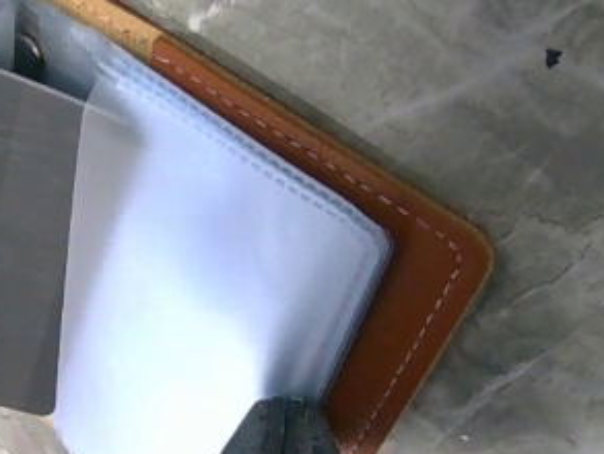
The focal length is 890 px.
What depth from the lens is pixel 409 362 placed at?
13.3cm

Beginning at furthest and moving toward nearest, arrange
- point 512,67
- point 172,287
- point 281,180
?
point 172,287 > point 281,180 > point 512,67

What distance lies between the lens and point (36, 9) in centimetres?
14.0

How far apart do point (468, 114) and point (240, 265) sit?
4.4 cm

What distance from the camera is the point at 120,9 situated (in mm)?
135

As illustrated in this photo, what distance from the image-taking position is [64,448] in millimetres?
204

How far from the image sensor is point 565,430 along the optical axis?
0.413 feet

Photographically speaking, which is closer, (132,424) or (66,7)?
(66,7)

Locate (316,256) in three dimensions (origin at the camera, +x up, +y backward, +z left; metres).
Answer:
(-0.005, -0.130, -0.002)

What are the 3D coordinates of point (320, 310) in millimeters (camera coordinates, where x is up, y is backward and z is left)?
(-13, -134, -3)

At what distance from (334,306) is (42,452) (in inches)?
4.36

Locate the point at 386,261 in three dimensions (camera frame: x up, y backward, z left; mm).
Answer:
(-5, -126, -12)

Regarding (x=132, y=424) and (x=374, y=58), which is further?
(x=132, y=424)

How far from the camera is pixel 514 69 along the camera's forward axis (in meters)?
0.108

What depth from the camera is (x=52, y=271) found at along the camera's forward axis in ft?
0.525

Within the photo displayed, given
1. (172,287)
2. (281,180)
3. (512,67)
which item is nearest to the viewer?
(512,67)

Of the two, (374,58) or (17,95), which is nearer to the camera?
(374,58)

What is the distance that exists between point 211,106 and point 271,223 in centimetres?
1.9

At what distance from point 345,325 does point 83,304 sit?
0.055m

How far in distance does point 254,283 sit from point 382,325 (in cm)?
2.1

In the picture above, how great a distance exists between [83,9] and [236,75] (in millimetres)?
26

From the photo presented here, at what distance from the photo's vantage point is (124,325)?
0.159 m

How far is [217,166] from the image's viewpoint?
5.27 inches
